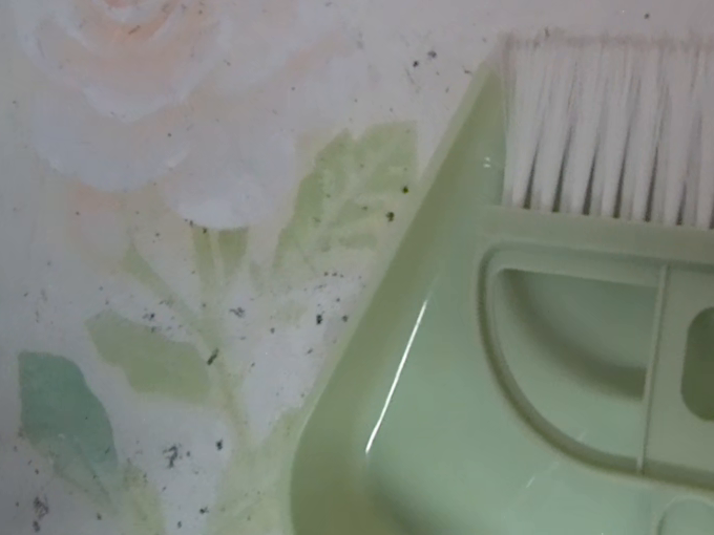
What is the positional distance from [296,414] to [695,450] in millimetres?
109

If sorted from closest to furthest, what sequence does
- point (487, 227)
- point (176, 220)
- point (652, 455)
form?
point (652, 455) → point (487, 227) → point (176, 220)

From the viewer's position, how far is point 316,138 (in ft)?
0.640

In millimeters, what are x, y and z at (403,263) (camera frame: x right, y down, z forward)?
(13, -1, 183)

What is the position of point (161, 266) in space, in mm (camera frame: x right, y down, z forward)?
(-51, -1, 227)

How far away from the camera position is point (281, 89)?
0.200 m

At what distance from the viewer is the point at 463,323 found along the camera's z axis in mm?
175

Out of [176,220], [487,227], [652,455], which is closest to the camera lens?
[652,455]

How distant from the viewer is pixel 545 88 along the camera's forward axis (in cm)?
15.8

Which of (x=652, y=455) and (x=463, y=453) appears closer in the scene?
(x=652, y=455)

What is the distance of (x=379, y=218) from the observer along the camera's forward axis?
186 mm

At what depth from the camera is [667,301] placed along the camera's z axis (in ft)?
0.441

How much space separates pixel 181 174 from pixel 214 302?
0.035m

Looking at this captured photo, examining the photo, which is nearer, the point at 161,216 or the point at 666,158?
the point at 666,158

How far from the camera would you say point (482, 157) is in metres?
0.168

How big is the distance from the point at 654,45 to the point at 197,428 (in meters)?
0.159

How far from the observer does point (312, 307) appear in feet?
0.656

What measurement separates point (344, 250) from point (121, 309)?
0.077 meters

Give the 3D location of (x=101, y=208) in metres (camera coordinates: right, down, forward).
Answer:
(-0.069, -0.017, 0.238)

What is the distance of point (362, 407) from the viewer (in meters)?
0.193

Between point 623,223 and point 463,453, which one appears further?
point 463,453

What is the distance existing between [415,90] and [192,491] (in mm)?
125

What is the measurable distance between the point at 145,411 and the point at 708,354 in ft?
0.539
